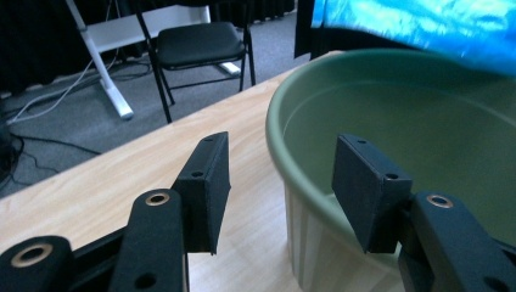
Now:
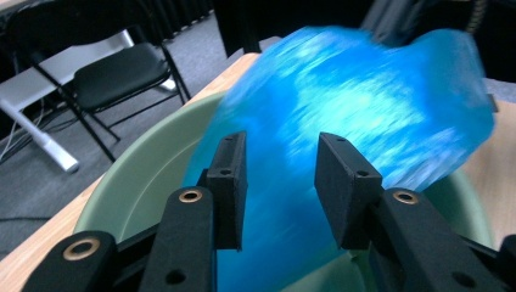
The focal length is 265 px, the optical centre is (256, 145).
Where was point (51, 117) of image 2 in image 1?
[119, 67]
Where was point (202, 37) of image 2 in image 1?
[272, 34]
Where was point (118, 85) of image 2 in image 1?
[197, 52]
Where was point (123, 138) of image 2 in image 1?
[177, 103]
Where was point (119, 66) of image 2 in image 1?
[201, 36]
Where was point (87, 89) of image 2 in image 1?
[167, 48]
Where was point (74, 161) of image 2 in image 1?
[130, 110]
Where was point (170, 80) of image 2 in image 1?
[234, 65]
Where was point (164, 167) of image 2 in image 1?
[312, 98]
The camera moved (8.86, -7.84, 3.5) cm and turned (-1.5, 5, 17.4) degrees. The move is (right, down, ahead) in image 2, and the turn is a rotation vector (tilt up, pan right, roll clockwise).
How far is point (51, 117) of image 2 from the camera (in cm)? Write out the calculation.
Match in image 1: (119, 67)
Lens distortion: small
With the camera's turn undone = (119, 67) rotated by (1.5, -5, -17.4) degrees = (68, 106)
Disparity in x = 68 - 51 = 17 px
Pixels from centre = 68 - 256 = -188 px
Depth = (focal length * move right - pixels from centre * move ahead) / disparity = (265 * 8.86 - (-188) * 3.5) / 17 = (2347.9 - (-658)) / 17 = 3005.9 / 17 = 176.8 cm
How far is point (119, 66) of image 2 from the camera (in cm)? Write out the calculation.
Match in image 1: (201, 36)
Lens distortion: small
With the camera's turn undone = (201, 36) rotated by (1.5, -5, -17.4) degrees = (143, 51)
Disparity in x = 143 - 119 = 24 px
Pixels from centre = 143 - 256 = -113 px
Depth = (focal length * move right - pixels from centre * move ahead) / disparity = (265 * 8.86 - (-113) * 3.5) / 24 = (2347.9 - (-395.5)) / 24 = 2743.4 / 24 = 114.3 cm
